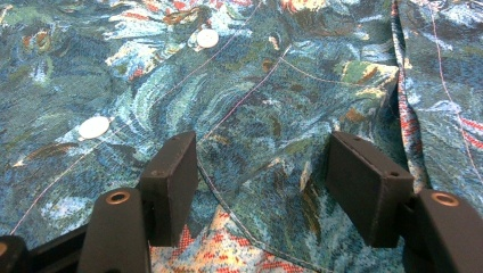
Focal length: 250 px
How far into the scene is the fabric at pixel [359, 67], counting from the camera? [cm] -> ~11.8 cm.
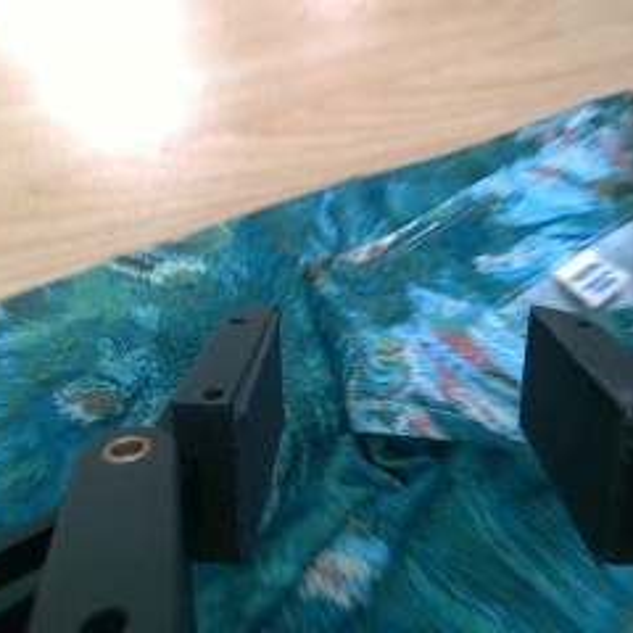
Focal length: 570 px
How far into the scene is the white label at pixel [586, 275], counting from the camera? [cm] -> ~15.7 cm.
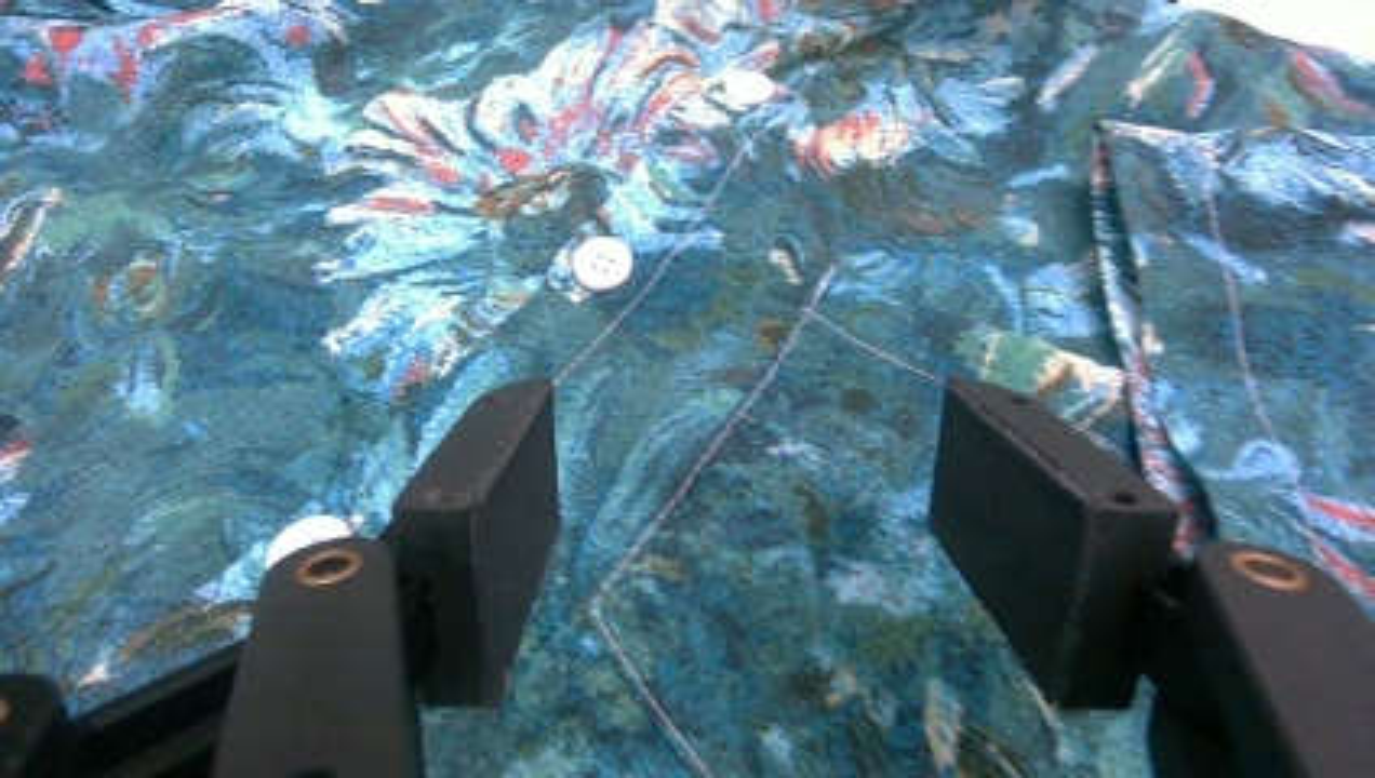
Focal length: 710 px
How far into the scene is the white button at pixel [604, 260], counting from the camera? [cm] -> ~15.7 cm.
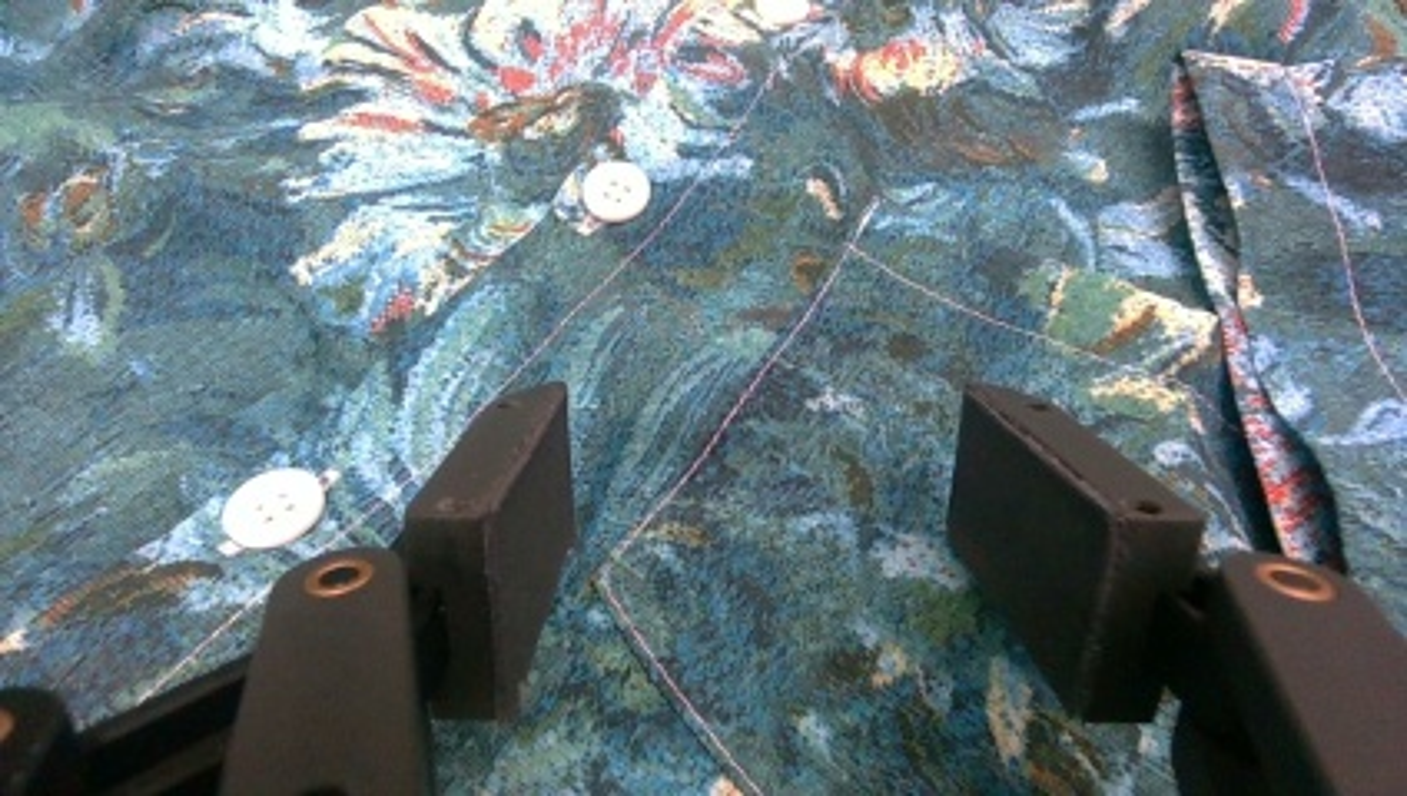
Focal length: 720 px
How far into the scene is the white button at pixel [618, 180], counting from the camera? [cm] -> ~13.7 cm.
